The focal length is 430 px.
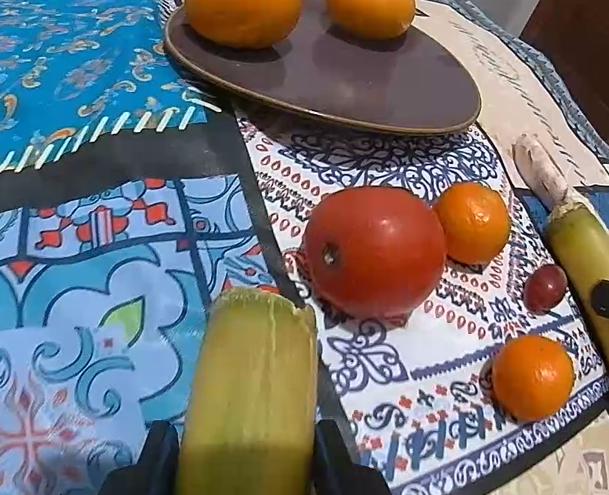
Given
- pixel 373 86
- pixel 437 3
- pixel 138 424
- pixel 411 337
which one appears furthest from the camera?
pixel 437 3

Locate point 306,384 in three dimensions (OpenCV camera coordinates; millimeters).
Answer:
(1, 36, 107)

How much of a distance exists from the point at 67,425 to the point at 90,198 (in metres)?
0.092

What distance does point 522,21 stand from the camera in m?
1.806

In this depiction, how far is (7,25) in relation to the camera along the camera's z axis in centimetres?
21.6

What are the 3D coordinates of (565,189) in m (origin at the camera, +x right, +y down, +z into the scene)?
(0.168, -0.044, 0.235)

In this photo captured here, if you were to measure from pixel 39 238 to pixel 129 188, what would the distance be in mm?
42

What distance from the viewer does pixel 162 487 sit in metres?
0.081

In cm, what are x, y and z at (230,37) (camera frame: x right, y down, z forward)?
(-3.7, -12.0, 21.8)

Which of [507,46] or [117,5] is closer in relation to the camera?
[117,5]

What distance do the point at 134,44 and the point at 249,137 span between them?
0.314 feet

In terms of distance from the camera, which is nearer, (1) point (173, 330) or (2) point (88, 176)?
(1) point (173, 330)

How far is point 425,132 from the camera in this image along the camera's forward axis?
196mm

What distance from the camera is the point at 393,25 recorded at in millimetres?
266

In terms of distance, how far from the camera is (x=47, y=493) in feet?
0.280

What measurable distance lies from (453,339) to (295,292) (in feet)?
0.215

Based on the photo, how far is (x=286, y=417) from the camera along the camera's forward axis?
9.7cm

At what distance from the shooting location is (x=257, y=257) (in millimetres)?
158

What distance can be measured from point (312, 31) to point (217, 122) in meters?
0.138

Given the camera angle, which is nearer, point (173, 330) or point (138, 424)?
point (138, 424)

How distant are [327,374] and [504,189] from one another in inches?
6.63

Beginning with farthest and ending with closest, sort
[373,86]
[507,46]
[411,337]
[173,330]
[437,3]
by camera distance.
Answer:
[437,3] > [507,46] > [373,86] > [411,337] > [173,330]

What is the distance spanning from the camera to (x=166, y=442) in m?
0.095
